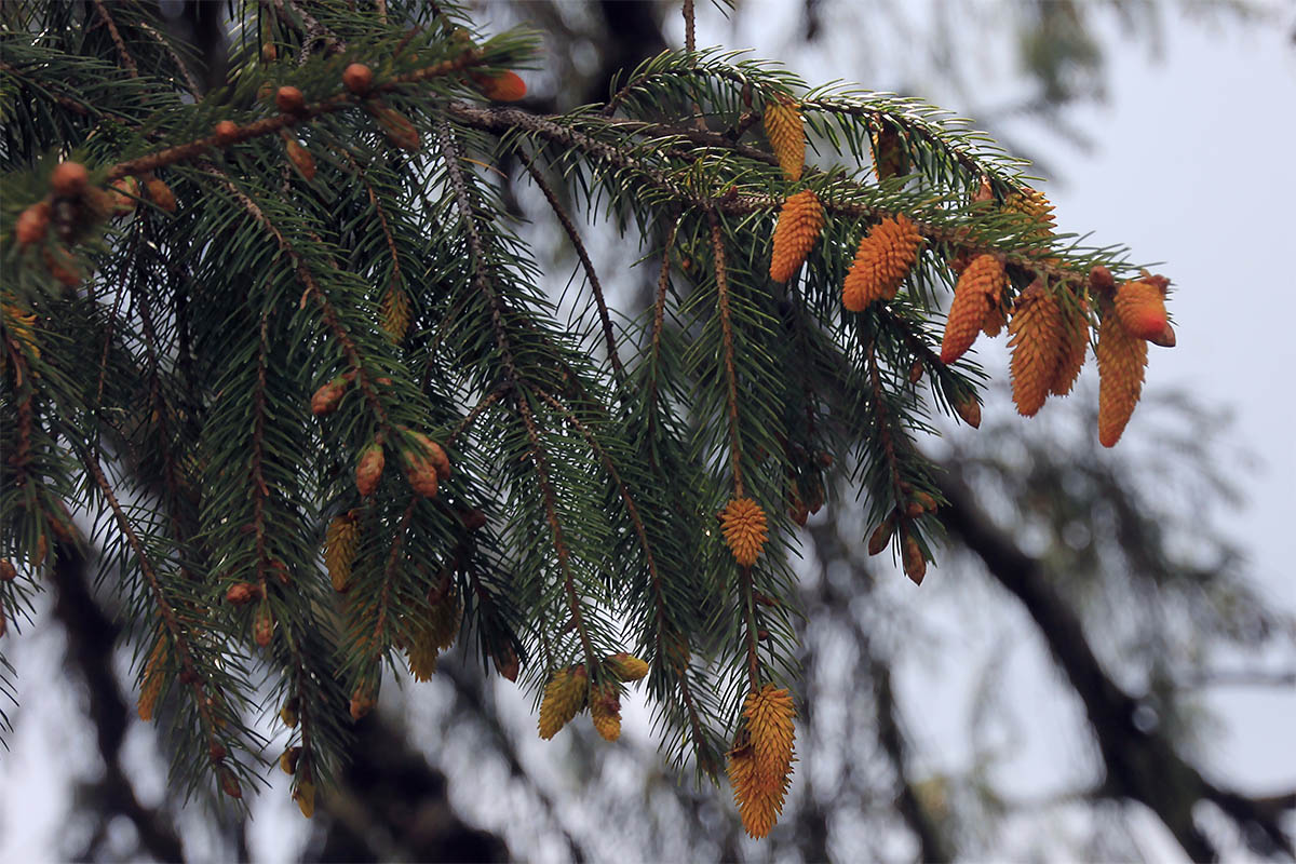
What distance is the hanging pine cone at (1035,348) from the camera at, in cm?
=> The hanging pine cone at (1035,348) sits about 46.5 cm away.
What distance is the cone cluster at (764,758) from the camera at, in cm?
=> The cone cluster at (764,758) sits about 50.5 cm away.
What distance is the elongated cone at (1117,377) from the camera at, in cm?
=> The elongated cone at (1117,377) sits about 46.8 cm away.
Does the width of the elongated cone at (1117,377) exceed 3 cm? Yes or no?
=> no
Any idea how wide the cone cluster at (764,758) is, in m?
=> Somewhere near 0.019 m.
